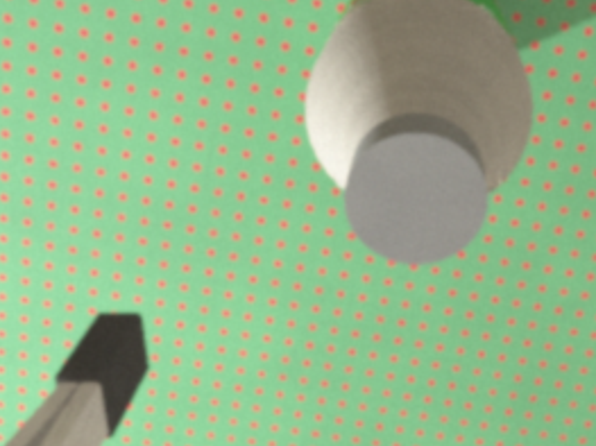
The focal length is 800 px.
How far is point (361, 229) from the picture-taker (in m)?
0.170

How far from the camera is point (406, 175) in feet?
0.536

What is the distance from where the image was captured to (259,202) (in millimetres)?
381

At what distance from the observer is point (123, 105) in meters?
0.370

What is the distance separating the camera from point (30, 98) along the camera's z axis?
0.375 meters

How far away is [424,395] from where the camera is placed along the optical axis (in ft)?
1.363
